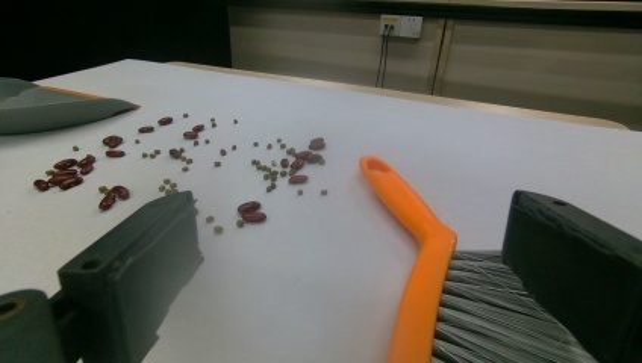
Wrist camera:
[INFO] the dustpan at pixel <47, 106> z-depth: 32.4cm.
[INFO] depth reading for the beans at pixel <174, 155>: 28.8cm.
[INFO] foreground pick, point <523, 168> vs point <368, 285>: Point <368, 285>.
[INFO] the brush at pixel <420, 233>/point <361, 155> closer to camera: The brush at pixel <420, 233>.
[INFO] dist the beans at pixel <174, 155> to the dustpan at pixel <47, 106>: 15.6cm.
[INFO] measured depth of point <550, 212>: 7.1cm.
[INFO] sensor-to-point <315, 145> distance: 30.5cm.
